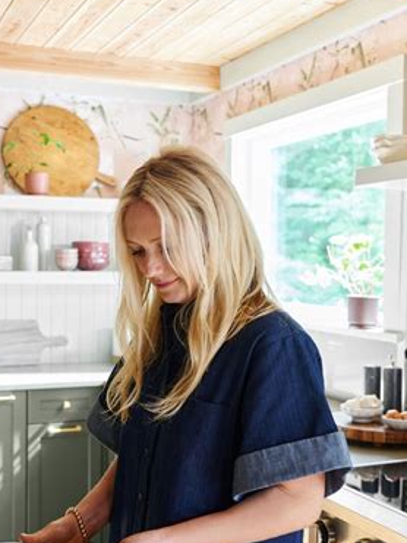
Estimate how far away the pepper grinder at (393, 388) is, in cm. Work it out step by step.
Edge pixels: (392, 363), (391, 410)
Real size ≈ 14.5 cm
Apparent size = √((392 - 391)² + (410 - 363)²) = 47 px
Focal length ≈ 870 px
Distance from the camera = focal length × real size / apparent size = 870 × 14.5 / 47 = 268.4 cm
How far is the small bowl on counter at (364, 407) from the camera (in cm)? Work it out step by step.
Edge pixels: (340, 409), (382, 409)
Real size ≈ 12.7 cm
Apparent size = 382 - 340 = 42 px
Distance from the camera = focal length × real size / apparent size = 870 × 12.7 / 42 = 263.1 cm
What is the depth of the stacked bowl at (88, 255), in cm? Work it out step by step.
Edge pixels: (71, 245), (109, 245)
Real size ≈ 18.3 cm
Apparent size = 109 - 71 = 38 px
Distance from the camera = focal length × real size / apparent size = 870 × 18.3 / 38 = 419.0 cm
